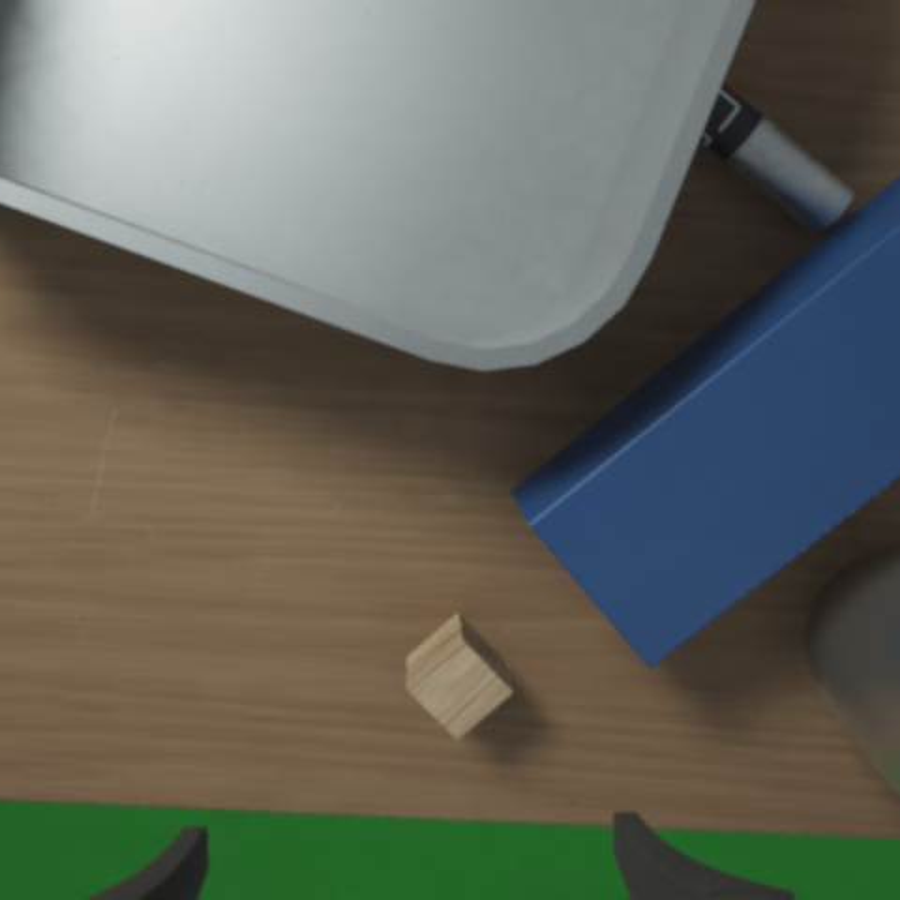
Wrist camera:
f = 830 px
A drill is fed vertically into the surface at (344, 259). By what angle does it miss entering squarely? 0°
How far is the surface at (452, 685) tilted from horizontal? 0°
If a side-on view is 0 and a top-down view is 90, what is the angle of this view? 80°
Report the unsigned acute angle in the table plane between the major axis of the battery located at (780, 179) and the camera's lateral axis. 37°
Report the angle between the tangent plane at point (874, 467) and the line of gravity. 90°
